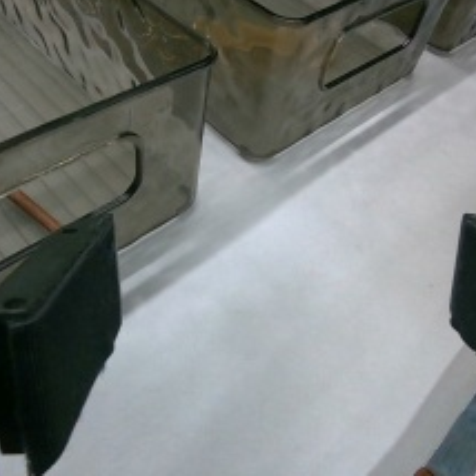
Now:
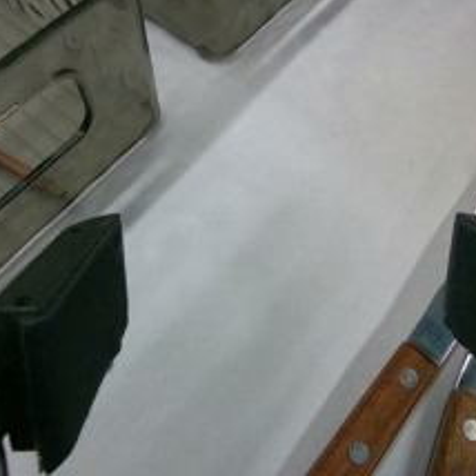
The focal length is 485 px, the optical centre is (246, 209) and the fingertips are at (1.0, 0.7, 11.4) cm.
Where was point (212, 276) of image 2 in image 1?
[221, 363]
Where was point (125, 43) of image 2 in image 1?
[181, 127]
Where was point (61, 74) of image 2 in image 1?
[123, 137]
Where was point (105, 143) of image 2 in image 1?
[139, 215]
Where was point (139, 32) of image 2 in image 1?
[200, 117]
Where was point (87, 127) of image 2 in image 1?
[133, 193]
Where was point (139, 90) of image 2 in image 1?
[180, 173]
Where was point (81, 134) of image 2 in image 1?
[124, 198]
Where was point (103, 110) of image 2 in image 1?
[147, 182]
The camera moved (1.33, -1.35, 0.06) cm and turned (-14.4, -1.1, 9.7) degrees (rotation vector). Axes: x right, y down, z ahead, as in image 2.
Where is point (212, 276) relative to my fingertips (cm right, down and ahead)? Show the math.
Match in image 1: (221, 363)
Lens distortion: small
Corrected for the turn = (221, 363) rotated by (14.4, 1.1, -9.7) degrees = (246, 238)
Disparity in y = 238 − 276 = -38 px
Pixels from centre = 238 − 209 = 29 px
Depth = (focal length × move down − pixels from centre × move ahead) ÷ disparity = (485 × (-1.35) − 29 × 0.06) ÷ (-38) = (-654.75 − 1.74) ÷ (-38) = -656.49 ÷ (-38) = 17.3 cm
Right of the camera = (x − centre x) × depth ÷ focal length = (212 − 246) × 17.3 ÷ 485 = -1.2 cm
Down from the camera = (y − centre y) × depth ÷ focal length = (276 − 209) × 17.3 ÷ 485 = 2.4 cm
From the fingertips = (right, down, depth) − fingertips = (-1.2, 2.4, 17.3) − (1.0, 0.7, 11.4) = (-2.2, 1.7, 5.9) cm
Between the fingers? no
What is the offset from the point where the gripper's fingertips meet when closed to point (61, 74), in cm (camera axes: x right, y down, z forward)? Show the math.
Match in image 1: (123, 137)
Lens distortion: small
Corrected for the turn = (123, 137) rotated by (14.4, 1.1, -9.7) degrees = (103, 29)
Disparity in y = 29 − 74 = -45 px
Pixels from centre = 29 − 209 = -180 px
Depth = (focal length × move down − pixels from centre × move ahead) ÷ disparity = (485 × (-1.35) − (-180) × 0.06) ÷ (-45) = (-654.75 − (-10.8)) ÷ (-45) = -643.95 ÷ (-45) = 14.3 cm
Right of the camera = (x − centre x) × depth ÷ focal length = (61 − 246) × 14.3 ÷ 485 = -5.5 cm
Down from the camera = (y − centre y) × depth ÷ focal length = (74 − 209) × 14.3 ÷ 485 = -4.0 cm
From the fingertips = (right, down, depth) − fingertips = (-5.5, -4.0, 14.3) − (1.0, 0.7, 11.4) = (-6.5, -4.7, 2.9) cm
Between the fingers? no
